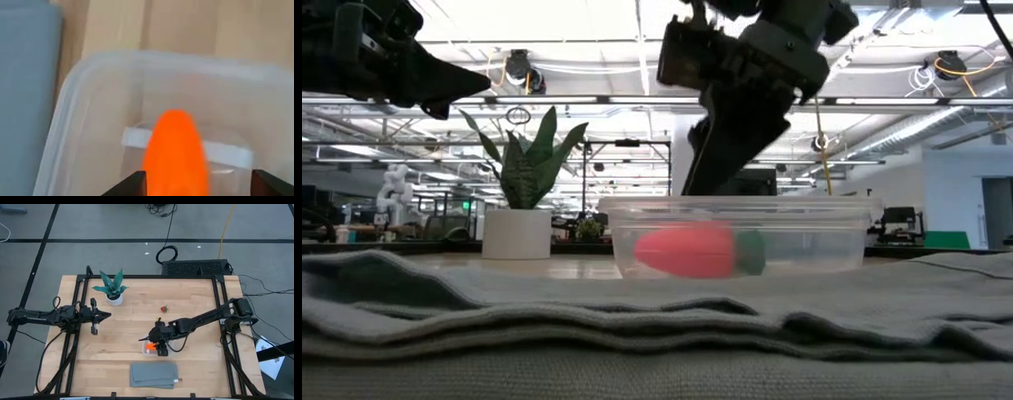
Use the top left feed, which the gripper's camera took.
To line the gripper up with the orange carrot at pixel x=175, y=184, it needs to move 0.9 centimeters to the left.
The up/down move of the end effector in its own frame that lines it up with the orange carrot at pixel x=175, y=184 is 0.5 centimeters down.
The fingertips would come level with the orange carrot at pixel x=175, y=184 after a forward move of 0.6 centimeters.
